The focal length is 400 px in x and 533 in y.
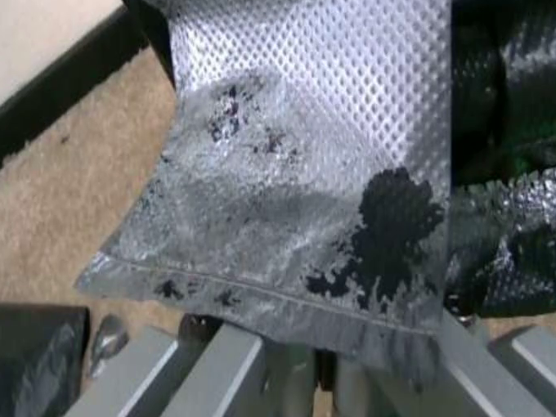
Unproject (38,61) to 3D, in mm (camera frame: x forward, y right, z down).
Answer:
(454, -284, -130)

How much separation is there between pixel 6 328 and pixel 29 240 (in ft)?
0.273

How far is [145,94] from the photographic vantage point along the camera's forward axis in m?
0.456

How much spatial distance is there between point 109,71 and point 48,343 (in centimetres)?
25.5

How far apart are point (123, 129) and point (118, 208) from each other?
7.5 cm

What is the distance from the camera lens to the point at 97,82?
0.491 m

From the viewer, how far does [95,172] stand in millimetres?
439

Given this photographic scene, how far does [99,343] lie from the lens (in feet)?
1.210

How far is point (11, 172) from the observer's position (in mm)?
475

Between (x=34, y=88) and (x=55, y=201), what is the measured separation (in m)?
0.113

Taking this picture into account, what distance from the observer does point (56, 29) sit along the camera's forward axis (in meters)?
0.442

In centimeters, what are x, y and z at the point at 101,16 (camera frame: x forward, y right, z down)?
(46.1, -21.1, -17.2)

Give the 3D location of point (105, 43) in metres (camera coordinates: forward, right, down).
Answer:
(0.475, -0.213, -0.152)

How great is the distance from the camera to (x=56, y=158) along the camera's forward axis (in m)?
0.464

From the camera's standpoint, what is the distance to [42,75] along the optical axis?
463mm

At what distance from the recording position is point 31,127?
1.582ft
